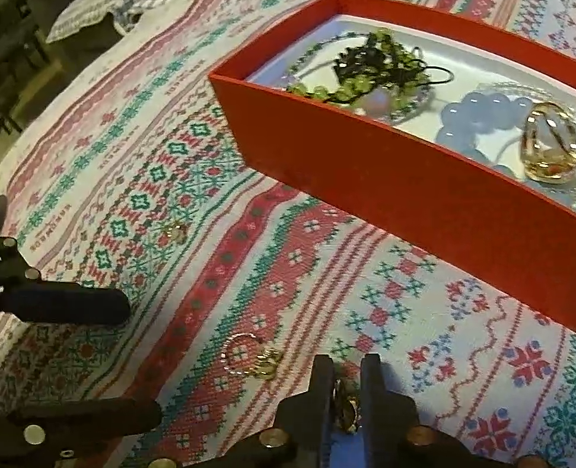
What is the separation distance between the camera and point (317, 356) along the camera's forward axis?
0.11 metres

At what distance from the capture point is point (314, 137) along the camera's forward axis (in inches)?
4.93

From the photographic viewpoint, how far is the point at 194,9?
0.37m

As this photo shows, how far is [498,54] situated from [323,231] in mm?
114

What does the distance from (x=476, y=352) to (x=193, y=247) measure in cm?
12.2

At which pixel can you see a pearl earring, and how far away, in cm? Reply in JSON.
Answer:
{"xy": [176, 229], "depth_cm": 16.5}

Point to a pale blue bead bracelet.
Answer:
(478, 122)

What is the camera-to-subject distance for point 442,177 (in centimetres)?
9.8

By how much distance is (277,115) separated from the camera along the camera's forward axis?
0.13 m

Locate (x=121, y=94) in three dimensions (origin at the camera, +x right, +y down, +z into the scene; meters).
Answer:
(-0.147, -0.122, 0.277)

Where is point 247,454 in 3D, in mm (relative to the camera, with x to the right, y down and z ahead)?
(-11, 48, 71)

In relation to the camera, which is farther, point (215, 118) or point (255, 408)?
point (215, 118)

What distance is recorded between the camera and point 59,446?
0.08m

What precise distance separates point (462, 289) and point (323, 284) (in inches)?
2.03

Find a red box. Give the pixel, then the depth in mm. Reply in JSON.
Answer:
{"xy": [454, 223], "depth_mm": 109}

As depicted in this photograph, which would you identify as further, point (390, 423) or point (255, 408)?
point (255, 408)

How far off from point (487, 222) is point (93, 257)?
0.18 meters

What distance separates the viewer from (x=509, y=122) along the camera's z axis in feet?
0.37

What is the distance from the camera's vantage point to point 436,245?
0.12 metres

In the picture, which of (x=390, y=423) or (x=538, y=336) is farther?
(x=538, y=336)

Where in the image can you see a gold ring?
[549,150]
